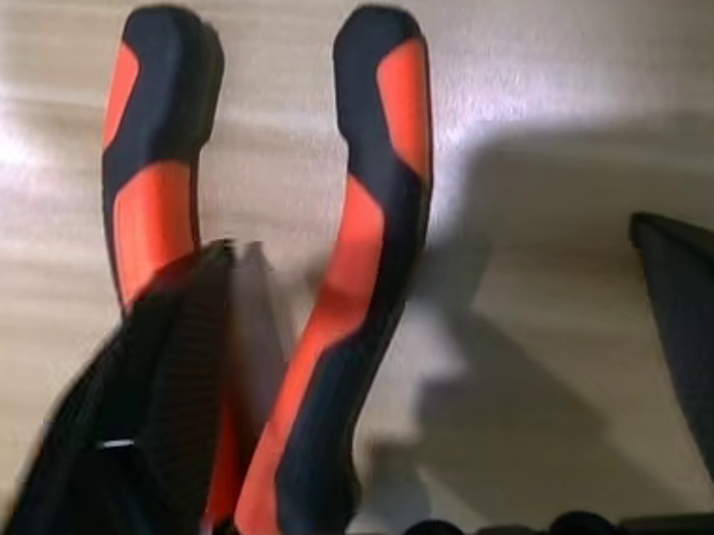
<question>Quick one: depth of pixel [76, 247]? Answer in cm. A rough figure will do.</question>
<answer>16 centimeters.</answer>
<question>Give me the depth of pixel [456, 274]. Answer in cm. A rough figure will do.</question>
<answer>15 centimeters.</answer>
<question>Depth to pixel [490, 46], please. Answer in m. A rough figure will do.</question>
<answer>0.14 meters.</answer>
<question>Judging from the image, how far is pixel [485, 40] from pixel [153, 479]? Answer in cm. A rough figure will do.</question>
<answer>10 centimeters.</answer>
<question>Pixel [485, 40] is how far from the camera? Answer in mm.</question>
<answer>143 millimeters.</answer>
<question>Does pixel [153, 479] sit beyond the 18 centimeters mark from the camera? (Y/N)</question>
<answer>N.</answer>
